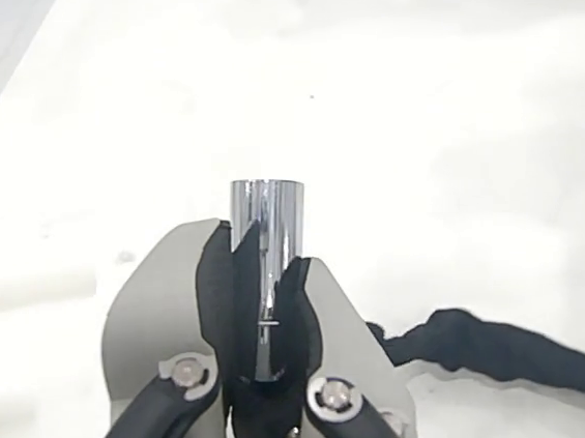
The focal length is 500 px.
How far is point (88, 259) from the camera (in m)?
0.27
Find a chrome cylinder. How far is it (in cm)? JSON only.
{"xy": [265, 233], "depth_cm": 12.4}
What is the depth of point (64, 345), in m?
0.24
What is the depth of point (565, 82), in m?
0.36
